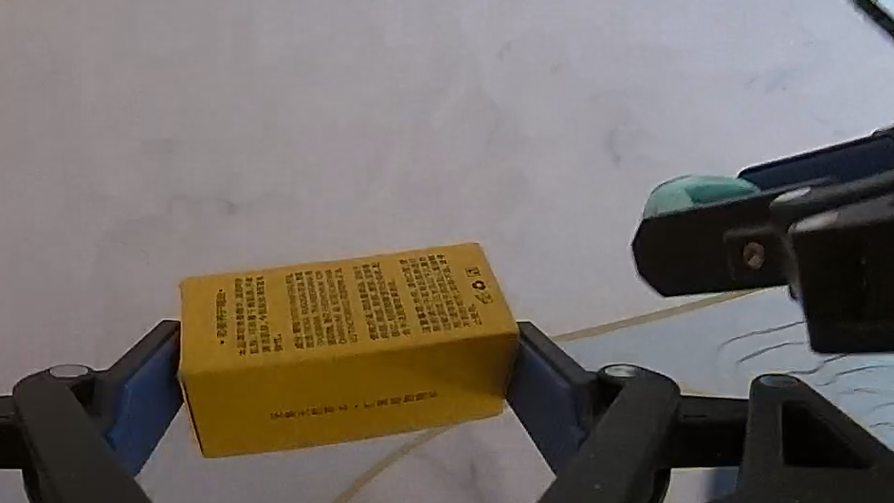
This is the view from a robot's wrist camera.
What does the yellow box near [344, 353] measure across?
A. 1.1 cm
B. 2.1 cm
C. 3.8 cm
C.
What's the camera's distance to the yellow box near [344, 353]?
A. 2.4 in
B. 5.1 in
B.
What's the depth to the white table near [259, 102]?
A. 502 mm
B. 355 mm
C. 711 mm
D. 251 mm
B.
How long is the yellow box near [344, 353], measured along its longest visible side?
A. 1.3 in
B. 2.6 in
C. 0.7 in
B.
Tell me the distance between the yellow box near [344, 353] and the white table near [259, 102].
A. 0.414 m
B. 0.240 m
B.
